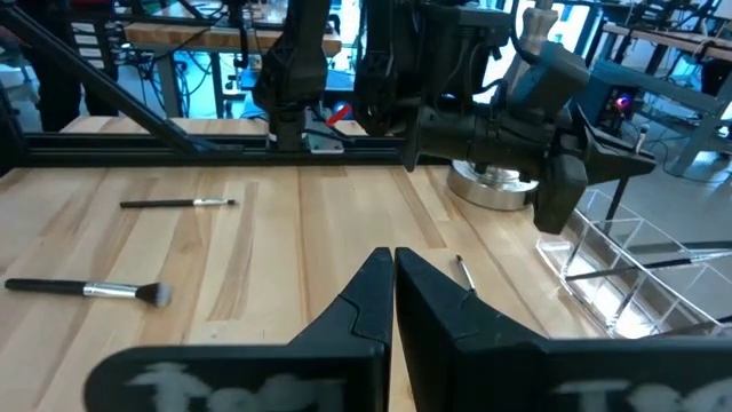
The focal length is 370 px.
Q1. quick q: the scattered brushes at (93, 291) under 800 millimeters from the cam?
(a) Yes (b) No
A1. (a) Yes

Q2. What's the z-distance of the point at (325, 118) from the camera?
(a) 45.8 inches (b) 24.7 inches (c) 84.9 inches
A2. (b) 24.7 inches

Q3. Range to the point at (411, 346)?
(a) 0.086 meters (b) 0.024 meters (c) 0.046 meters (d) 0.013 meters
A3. (a) 0.086 meters

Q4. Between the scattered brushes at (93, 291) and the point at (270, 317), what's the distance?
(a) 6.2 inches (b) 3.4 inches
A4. (a) 6.2 inches

